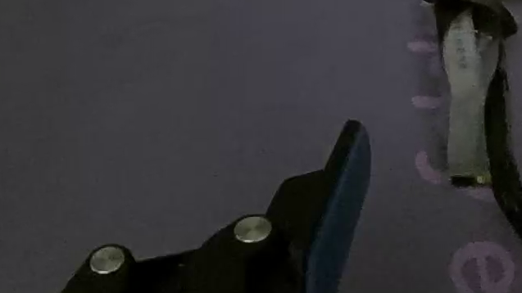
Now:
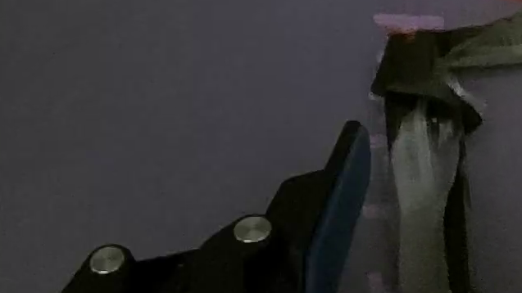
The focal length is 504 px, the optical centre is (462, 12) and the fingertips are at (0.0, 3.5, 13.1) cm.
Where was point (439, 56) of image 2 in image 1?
out of view
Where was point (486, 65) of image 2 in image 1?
out of view
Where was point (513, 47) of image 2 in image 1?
out of view
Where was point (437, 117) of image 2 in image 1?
[478, 27]
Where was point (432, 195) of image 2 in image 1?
[475, 87]
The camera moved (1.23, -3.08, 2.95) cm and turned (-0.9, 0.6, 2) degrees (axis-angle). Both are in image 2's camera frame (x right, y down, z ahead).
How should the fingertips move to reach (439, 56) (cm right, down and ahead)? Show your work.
Same point in image 1: out of view, so can't triangulate
Depth by eye ≈ 16.1 cm
Right of the camera = (x − centre x) × depth / focal length = (439 − 462) × 16.1 / 504 = -0.7 cm
Down from the camera = (y − centre y) × depth / focal length = (56 − 12) × 16.1 / 504 = 1.4 cm
From the fingertips = (right, down, depth) − fingertips = (-0.7, 1.4, 16.1) − (0.0, 3.5, 13.1) = (-0.7, -2.1, 3.0) cm
Between the fingers? no
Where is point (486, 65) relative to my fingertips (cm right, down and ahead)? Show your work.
Same point in image 1: out of view, so can't triangulate
Depth by eye ≈ 17.3 cm
Right of the camera = (x − centre x) × depth / focal length = (486 − 462) × 17.3 / 504 = 0.8 cm
Down from the camera = (y − centre y) × depth / focal length = (65 − 12) × 17.3 / 504 = 1.8 cm
From the fingertips = (right, down, depth) − fingertips = (0.8, 1.8, 17.3) − (0.0, 3.5, 13.1) = (0.8, -1.7, 4.2) cm
Between the fingers? no
